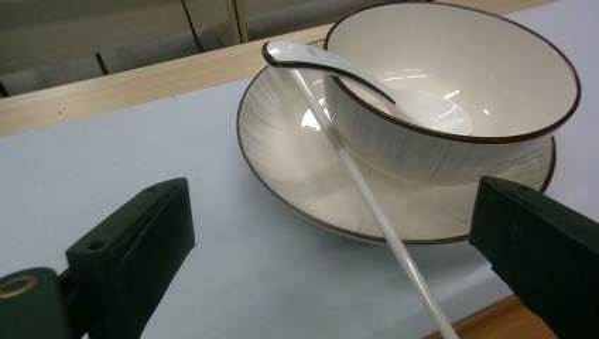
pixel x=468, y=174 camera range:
131 mm
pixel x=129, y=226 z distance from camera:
64 mm
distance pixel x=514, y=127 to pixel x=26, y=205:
283 mm
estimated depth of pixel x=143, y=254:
66 mm
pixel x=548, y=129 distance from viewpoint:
116 mm
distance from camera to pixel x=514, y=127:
156 mm
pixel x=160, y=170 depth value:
202 mm
